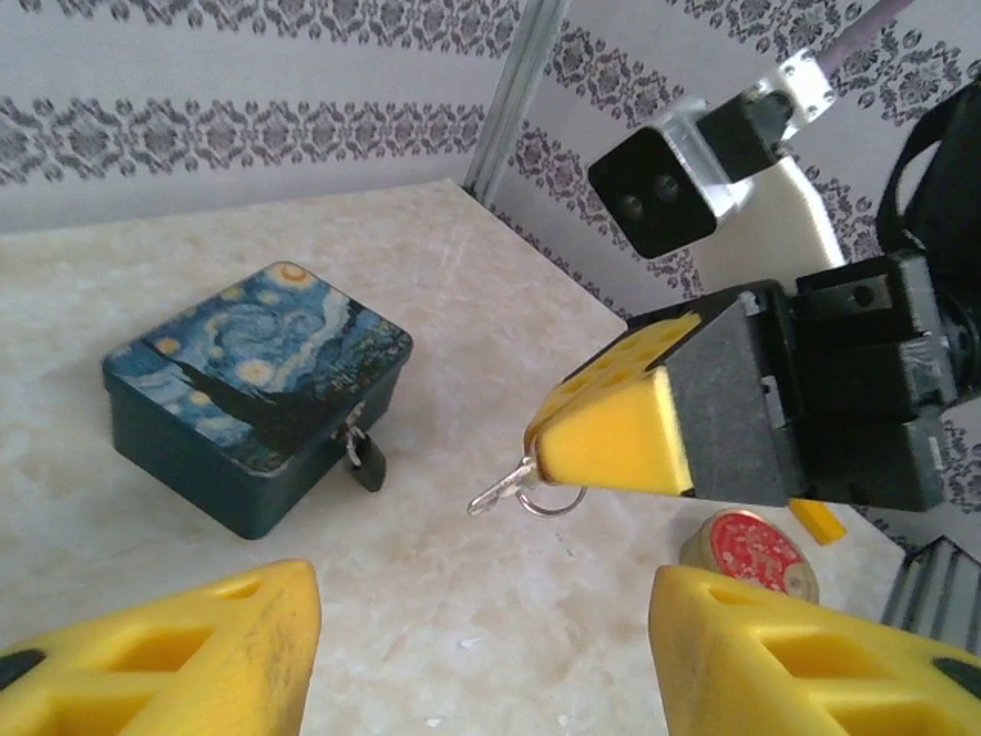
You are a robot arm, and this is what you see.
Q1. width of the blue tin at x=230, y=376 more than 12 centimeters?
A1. Yep

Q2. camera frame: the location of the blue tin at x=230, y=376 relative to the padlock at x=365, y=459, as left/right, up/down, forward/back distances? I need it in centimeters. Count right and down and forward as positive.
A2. -7.5, -5.8, -4.9

